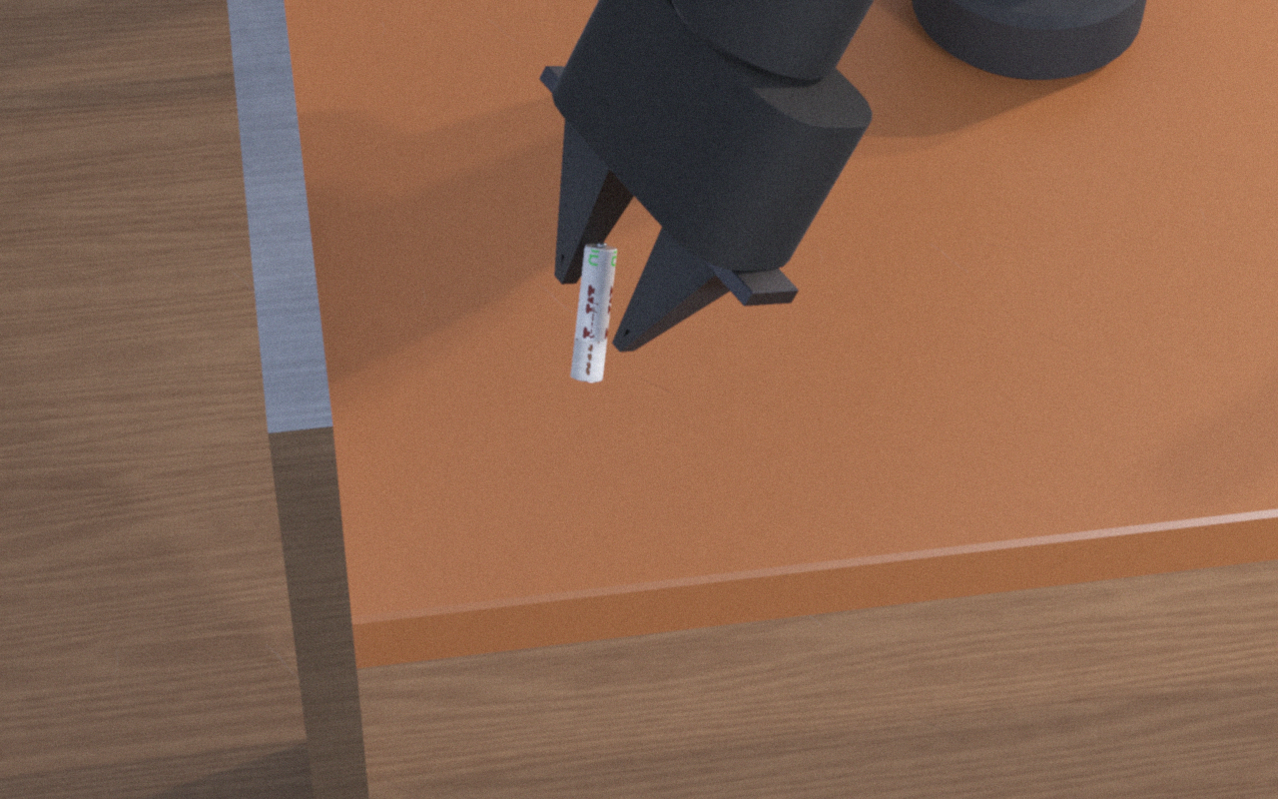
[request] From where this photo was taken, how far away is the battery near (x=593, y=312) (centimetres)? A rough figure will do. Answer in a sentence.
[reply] The depth of the battery near (x=593, y=312) is 88 cm.
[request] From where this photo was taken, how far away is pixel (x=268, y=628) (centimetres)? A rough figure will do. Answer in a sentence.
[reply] The depth of pixel (x=268, y=628) is 194 cm.
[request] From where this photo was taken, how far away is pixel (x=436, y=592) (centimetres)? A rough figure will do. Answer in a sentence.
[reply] The depth of pixel (x=436, y=592) is 94 cm.
